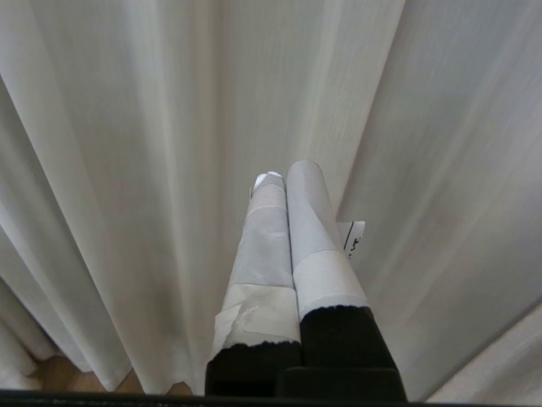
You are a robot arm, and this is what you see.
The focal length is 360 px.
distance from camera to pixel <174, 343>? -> 0.786 metres
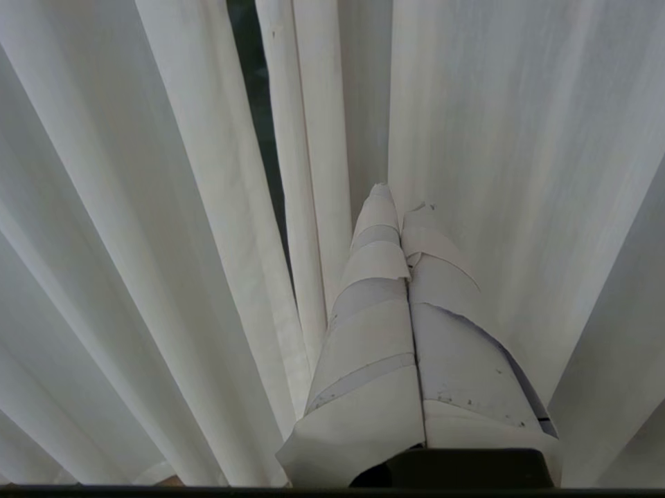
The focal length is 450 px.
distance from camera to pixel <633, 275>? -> 0.524 metres
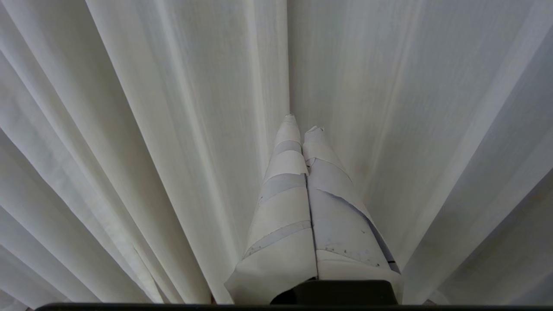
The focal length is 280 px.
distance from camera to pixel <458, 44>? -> 0.316 metres
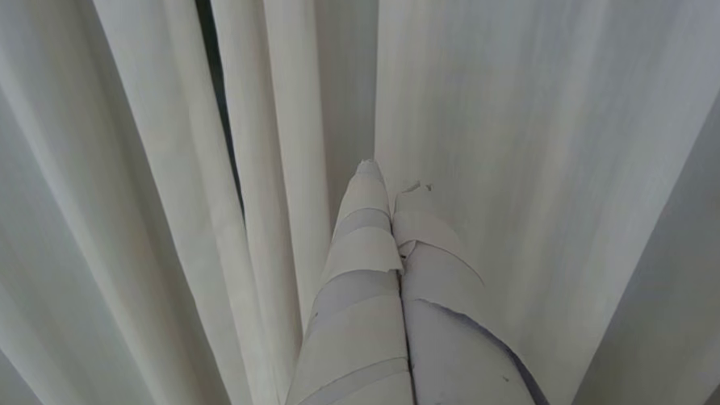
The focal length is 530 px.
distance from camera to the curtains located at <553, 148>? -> 0.404 metres
